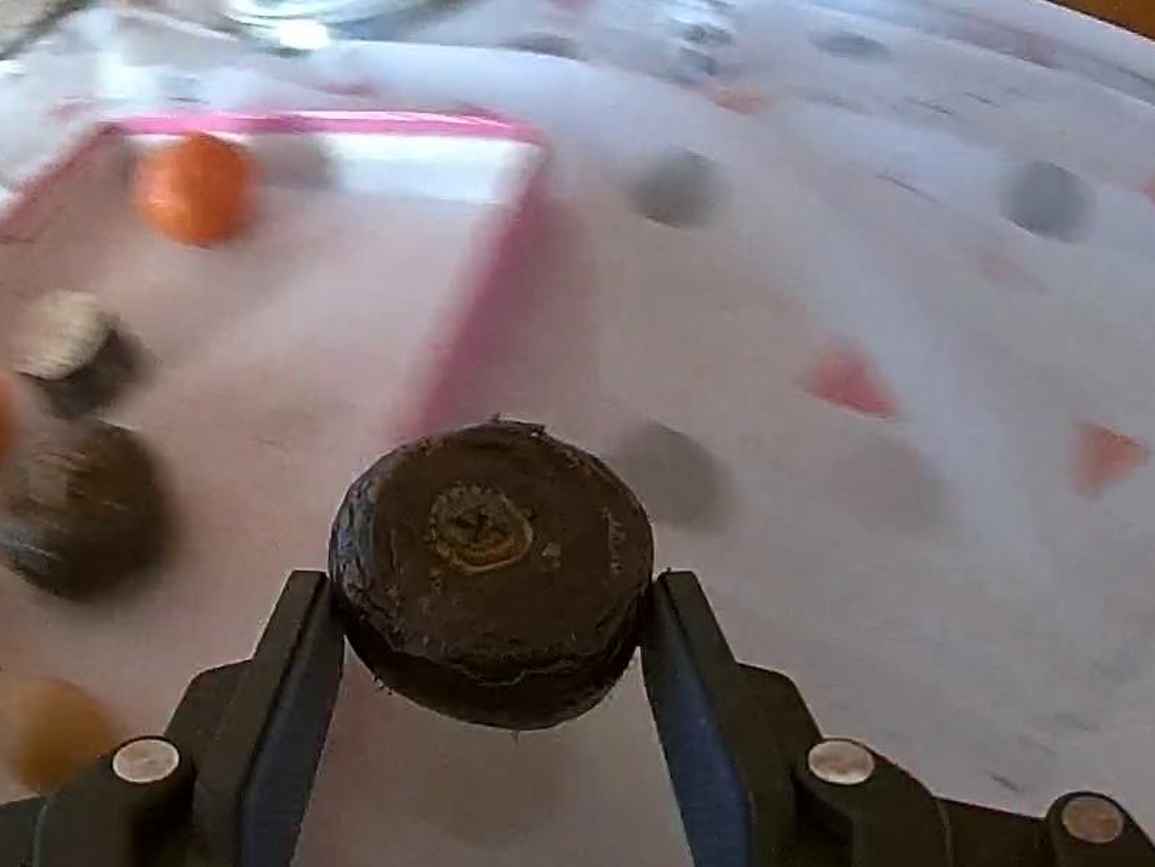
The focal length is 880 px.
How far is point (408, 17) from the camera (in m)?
0.417
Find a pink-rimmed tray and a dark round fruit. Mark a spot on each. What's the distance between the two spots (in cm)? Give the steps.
Pink-rimmed tray: at (306, 344), depth ~ 25.2 cm
Dark round fruit: at (489, 557), depth ~ 10.7 cm
Gap in the image plane ~ 6.0 cm
Depth gap = 25.2 - 10.7 = 14.5 cm
Distance = sqrt(gap in the image plane**2 + depth gap**2) = sqrt(6.0**2 + 14.5**2) = 15.7 cm
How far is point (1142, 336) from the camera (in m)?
0.225
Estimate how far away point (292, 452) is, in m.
0.222
